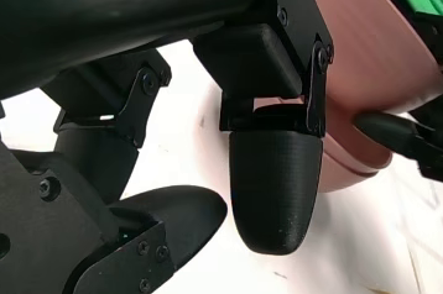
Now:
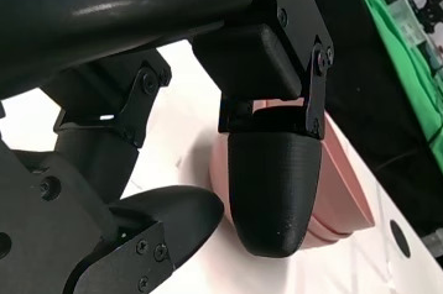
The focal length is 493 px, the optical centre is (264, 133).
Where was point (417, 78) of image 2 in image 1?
[431, 4]
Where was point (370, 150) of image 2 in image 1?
hidden
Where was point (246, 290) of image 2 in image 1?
hidden
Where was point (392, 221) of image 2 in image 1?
hidden
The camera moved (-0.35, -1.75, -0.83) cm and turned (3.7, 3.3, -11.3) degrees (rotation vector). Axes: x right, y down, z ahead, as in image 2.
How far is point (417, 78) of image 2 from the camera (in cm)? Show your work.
Match in image 1: (431, 4)
Lens distortion: small
Corrected for the turn = (431, 4) rotated by (-3.7, -3.3, 11.3) degrees = (416, 71)
Parallax in y = 71 - 78 = -7 px, too small to triangulate
Depth: about 108.6 cm
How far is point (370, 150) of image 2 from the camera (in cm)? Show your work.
Match in image 1: hidden, so can't triangulate
Depth: about 111.8 cm
